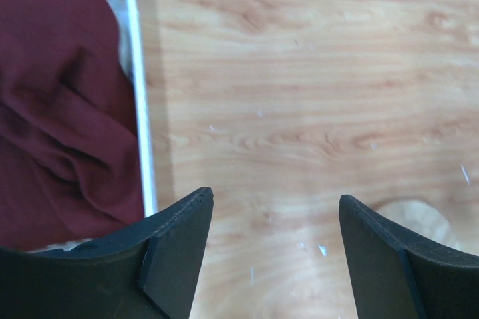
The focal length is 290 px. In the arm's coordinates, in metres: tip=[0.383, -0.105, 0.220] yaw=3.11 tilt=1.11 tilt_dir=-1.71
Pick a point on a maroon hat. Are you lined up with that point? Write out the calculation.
Maroon hat: at (66, 193)
Going straight down, the gripper lands at: (240, 213)
Error right in the image ≈ -0.150 m
Error up in the image ≈ 0.008 m
Image right, in the arm's axes = (cos(yaw), sin(yaw)) = (cos(3.11), sin(3.11)) = (-1.000, 0.032)
Image up, in the arm's axes = (-sin(yaw), cos(yaw)) = (-0.032, -1.000)
Move = error right × image right + error up × image up = -0.150 × (-1.000, 0.032) + 0.008 × (-0.032, -1.000) = (0.150, -0.013) m
New position = tip + move = (0.383, -0.105) + (0.150, -0.013) = (0.533, -0.118) m
Length of the move = √(0.150² + (-0.013)²) = 0.151 m
Lined up (within 0.02 m)? 0.151 ≥ 0.02, so no
